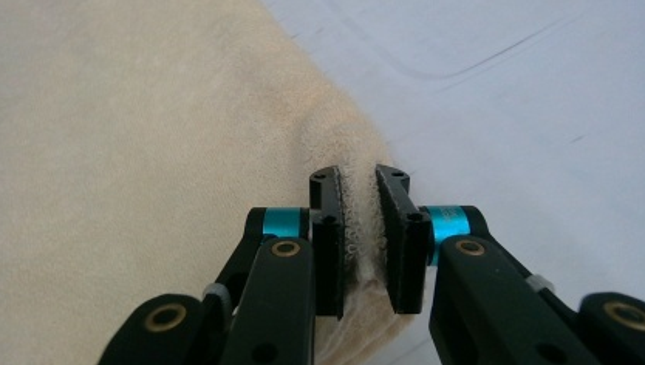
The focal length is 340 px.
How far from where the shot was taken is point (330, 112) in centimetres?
16.1

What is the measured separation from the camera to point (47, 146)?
0.190m

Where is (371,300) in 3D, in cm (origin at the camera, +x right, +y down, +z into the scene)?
(1.4, 3.3, 9.2)

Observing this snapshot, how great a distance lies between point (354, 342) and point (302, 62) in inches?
5.72

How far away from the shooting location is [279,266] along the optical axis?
0.210ft

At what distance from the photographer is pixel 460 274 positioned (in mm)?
62

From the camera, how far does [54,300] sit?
0.145 metres

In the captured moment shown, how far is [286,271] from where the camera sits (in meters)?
0.063

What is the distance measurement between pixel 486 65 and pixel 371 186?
4.32 inches

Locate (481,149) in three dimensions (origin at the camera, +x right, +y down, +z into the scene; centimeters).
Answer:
(7.1, -1.5, 14.9)

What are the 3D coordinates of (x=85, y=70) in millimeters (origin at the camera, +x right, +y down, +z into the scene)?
(-154, -73, 216)

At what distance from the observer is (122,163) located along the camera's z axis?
176 millimetres

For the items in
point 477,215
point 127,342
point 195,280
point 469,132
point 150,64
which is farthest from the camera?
point 150,64

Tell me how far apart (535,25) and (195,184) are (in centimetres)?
19.7

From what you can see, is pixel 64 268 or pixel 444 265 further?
pixel 64 268

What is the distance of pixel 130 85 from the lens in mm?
201

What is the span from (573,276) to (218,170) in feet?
0.498

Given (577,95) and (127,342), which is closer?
(127,342)

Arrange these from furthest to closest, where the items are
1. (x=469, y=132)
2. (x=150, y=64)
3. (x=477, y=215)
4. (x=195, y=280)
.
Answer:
(x=150, y=64)
(x=469, y=132)
(x=195, y=280)
(x=477, y=215)

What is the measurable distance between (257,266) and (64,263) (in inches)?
5.52

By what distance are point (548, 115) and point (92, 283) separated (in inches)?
8.58

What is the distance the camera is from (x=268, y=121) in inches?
6.69

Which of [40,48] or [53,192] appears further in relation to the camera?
[40,48]
